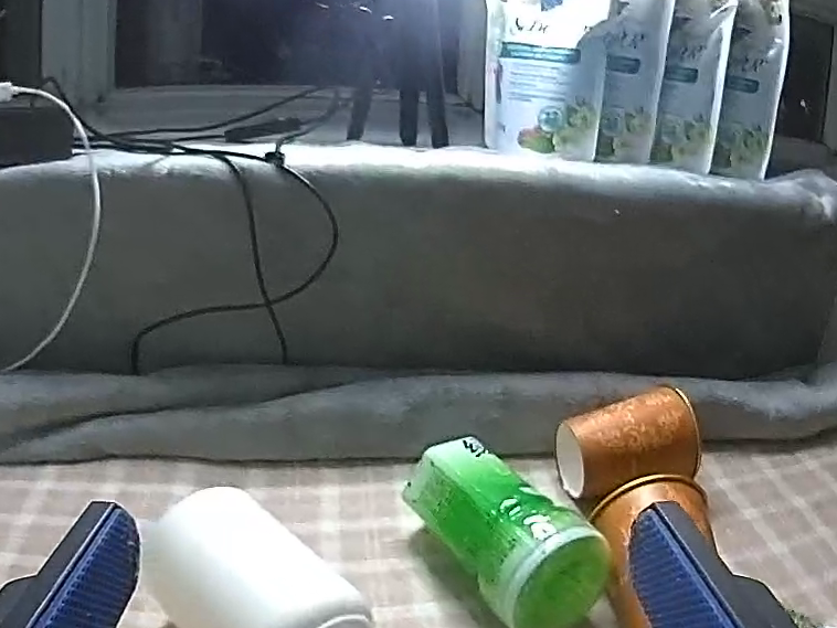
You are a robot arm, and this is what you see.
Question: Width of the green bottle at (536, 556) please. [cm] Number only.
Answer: 5.4

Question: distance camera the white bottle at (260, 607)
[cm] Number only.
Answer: 25.2

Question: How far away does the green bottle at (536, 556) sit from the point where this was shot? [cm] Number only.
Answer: 30.0

